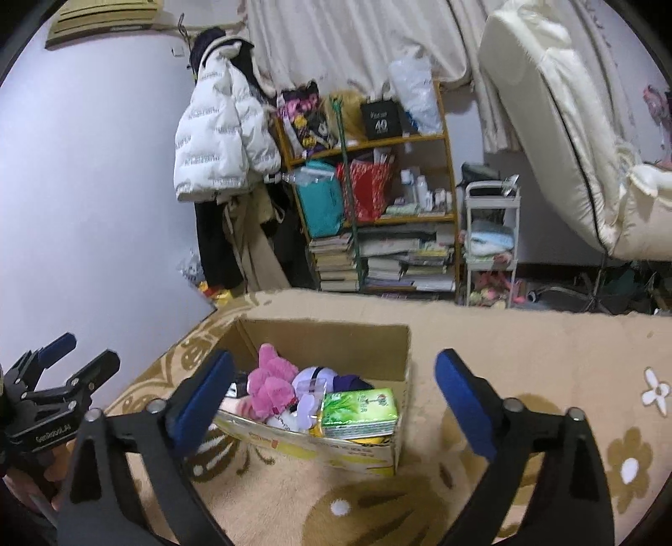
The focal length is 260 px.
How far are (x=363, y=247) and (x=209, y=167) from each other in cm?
73.2

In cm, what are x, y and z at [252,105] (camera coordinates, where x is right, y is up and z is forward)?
(-35.1, 74.0, 88.8)

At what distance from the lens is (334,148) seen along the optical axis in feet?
3.260

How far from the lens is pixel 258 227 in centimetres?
118.2

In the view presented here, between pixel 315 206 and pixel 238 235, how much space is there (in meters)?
0.395

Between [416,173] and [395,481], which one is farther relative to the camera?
[416,173]

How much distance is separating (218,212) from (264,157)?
334mm

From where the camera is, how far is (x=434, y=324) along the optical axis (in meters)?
0.436

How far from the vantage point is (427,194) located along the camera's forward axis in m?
1.022

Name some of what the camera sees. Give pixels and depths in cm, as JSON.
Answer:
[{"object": "bagged purple toy", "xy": [311, 387], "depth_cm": 29.5}, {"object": "pink plush", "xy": [271, 384], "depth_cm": 28.2}, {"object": "green tissue pack", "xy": [359, 414], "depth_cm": 22.3}]

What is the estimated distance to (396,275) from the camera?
116.4cm

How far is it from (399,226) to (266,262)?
65.0 centimetres

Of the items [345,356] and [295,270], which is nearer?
[345,356]

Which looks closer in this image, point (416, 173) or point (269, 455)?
point (269, 455)

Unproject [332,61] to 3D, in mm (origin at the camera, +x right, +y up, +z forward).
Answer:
(-14, 1040, 915)

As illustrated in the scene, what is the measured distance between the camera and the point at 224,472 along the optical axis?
0.820ft

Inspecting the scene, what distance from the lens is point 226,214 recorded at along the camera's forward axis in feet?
3.563

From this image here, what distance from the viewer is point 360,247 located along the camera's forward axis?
1.163 metres
